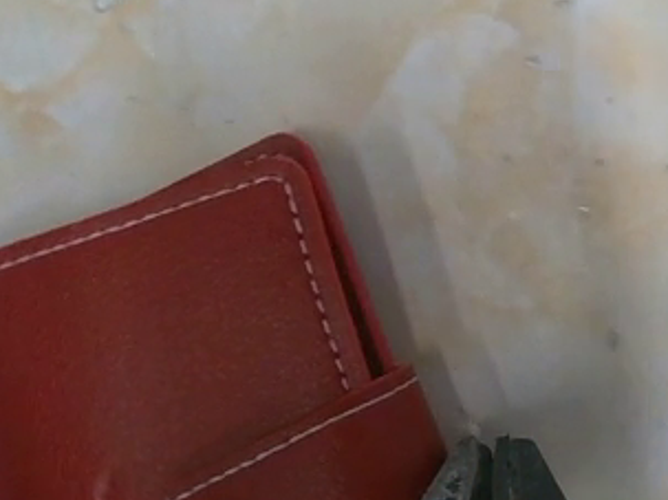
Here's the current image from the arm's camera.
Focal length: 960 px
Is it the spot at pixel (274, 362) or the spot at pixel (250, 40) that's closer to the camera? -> spot at pixel (274, 362)
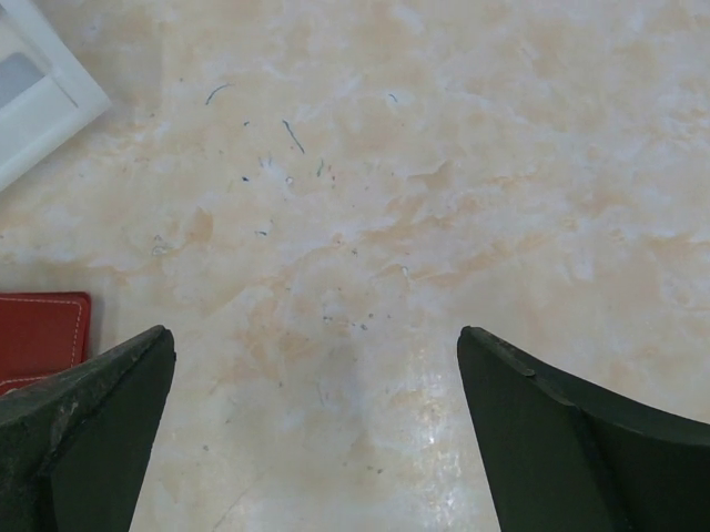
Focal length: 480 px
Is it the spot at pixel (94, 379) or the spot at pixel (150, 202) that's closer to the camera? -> spot at pixel (94, 379)
